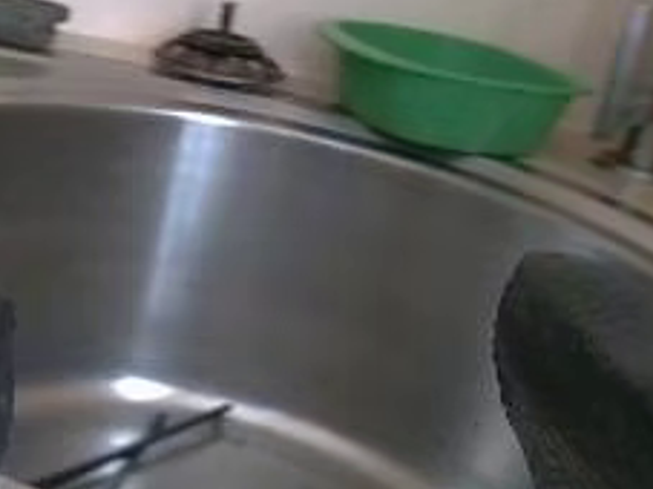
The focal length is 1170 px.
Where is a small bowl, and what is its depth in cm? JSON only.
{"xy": [432, 90], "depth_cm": 57.8}
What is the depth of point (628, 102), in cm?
62.8
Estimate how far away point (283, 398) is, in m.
0.613
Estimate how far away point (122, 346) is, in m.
0.614
